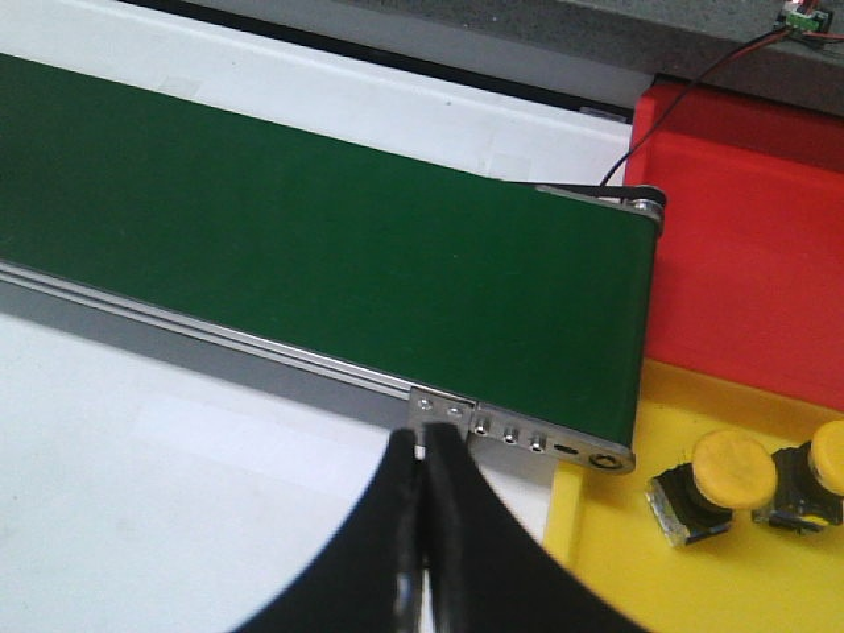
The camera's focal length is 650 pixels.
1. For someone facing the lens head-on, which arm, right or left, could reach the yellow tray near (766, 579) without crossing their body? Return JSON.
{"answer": "left"}
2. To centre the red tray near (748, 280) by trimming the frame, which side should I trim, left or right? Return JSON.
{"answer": "left"}
